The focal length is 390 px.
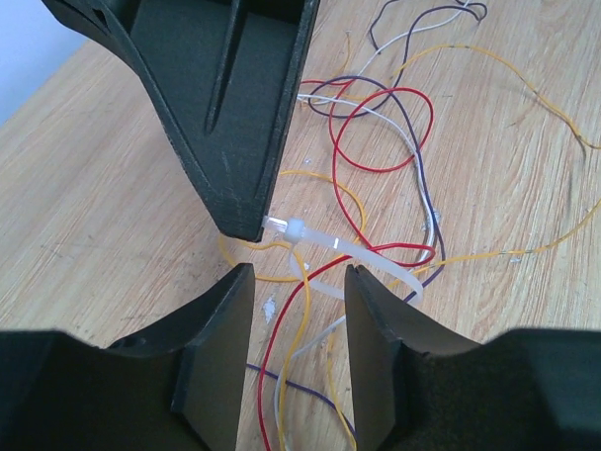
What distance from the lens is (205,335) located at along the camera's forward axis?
0.08m

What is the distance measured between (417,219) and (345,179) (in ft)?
0.20

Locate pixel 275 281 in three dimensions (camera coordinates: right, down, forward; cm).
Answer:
(-1.6, 3.6, 25.1)

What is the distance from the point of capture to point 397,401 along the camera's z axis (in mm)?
65

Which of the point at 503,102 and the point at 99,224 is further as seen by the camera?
the point at 99,224

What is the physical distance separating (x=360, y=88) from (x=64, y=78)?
40.5cm

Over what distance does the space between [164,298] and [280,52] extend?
196 mm

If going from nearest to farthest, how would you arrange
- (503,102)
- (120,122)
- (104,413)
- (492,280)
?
(104,413), (492,280), (503,102), (120,122)

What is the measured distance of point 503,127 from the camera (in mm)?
272

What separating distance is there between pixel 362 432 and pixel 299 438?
0.11m

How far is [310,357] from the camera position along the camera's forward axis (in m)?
0.22

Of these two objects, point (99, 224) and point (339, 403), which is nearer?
point (339, 403)

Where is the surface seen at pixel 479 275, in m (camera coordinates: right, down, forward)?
(0.101, 0.028, 0.218)

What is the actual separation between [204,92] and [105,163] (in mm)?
298

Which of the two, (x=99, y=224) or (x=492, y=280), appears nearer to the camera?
(x=492, y=280)

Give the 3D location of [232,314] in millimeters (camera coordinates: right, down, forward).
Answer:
(-18, 24, 103)

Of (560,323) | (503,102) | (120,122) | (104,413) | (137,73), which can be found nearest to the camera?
(104,413)

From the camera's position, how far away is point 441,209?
0.25 meters

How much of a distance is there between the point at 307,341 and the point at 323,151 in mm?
150

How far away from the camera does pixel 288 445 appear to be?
0.19m

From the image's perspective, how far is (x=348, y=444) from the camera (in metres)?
0.19

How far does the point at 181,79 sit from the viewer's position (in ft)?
0.40

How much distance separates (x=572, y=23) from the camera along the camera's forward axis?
0.31 metres
